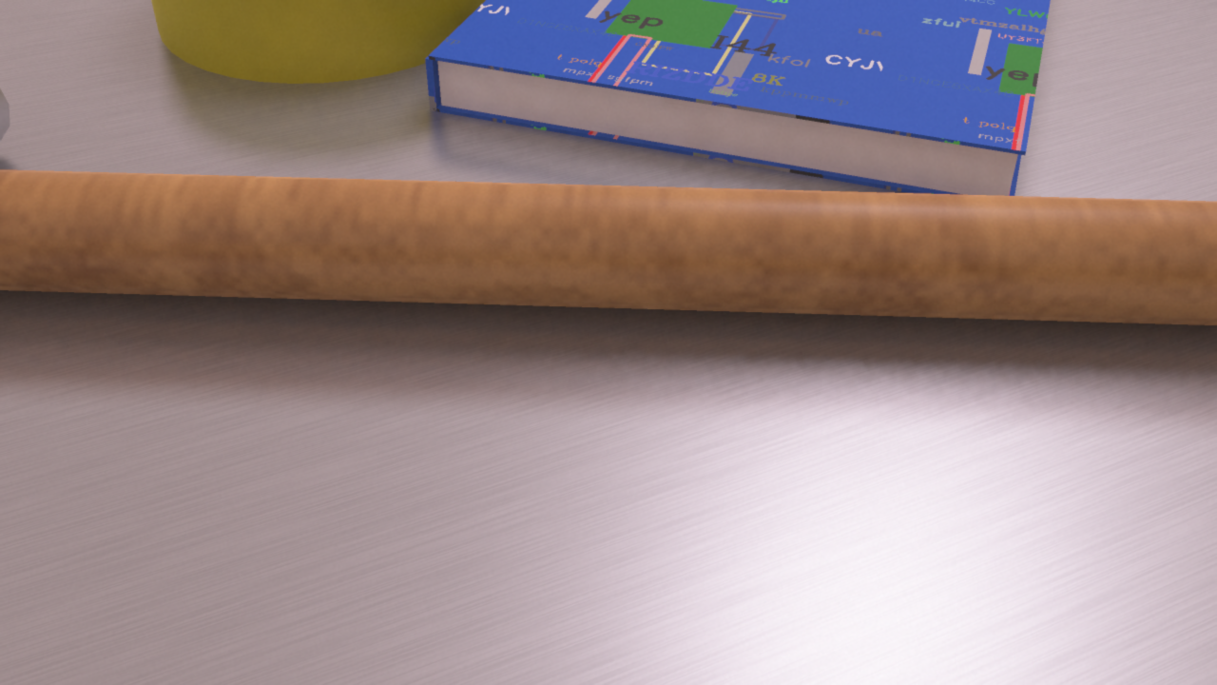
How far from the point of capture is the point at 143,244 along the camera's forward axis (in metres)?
0.247

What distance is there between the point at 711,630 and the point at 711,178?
0.137 meters

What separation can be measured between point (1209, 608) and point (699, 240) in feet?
0.357

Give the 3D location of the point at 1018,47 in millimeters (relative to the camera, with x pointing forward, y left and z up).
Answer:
(325, -106, 77)

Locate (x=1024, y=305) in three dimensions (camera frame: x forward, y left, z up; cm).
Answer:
(24.6, -8.2, 0.7)

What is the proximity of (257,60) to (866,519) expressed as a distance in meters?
0.214

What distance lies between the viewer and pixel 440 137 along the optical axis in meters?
0.318

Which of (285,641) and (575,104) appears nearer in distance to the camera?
(285,641)

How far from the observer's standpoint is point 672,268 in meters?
0.244

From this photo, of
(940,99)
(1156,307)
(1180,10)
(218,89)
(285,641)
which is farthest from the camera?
(1180,10)

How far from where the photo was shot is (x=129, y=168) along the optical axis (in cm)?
30.5

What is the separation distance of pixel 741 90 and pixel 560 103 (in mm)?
46

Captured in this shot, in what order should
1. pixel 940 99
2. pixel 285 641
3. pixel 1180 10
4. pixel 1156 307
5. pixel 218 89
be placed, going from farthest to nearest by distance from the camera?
pixel 1180 10 → pixel 218 89 → pixel 940 99 → pixel 1156 307 → pixel 285 641

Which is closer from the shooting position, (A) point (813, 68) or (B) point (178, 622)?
(B) point (178, 622)

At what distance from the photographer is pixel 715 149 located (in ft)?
1.019

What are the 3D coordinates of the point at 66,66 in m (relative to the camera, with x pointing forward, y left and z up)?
(0.349, 0.151, 0.077)

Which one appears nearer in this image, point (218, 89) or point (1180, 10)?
point (218, 89)

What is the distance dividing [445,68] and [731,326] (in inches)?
4.56

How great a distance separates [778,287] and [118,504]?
0.418 feet

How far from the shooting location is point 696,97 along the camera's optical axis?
302 mm

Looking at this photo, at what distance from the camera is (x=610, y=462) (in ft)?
0.738

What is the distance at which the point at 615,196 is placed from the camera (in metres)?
0.248

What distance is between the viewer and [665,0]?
1.141 feet
